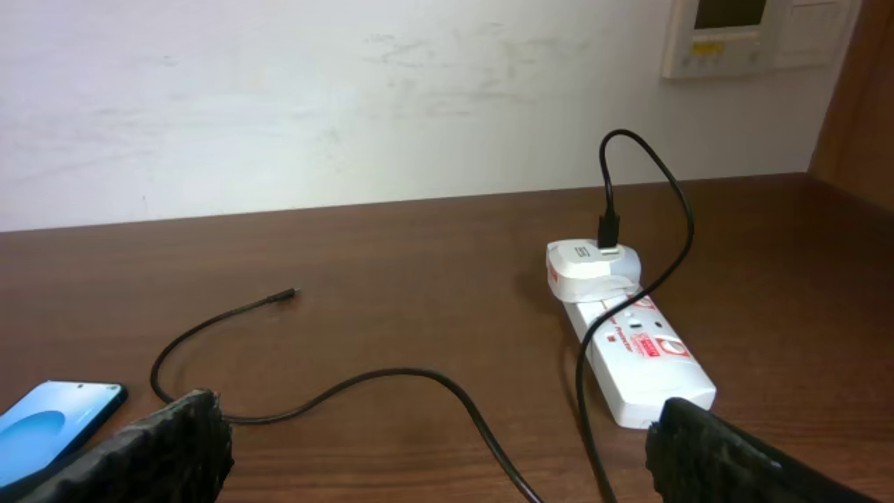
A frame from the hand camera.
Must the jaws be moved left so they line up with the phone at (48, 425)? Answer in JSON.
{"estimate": true}
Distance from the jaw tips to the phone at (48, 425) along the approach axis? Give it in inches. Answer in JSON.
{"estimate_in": 6.1}
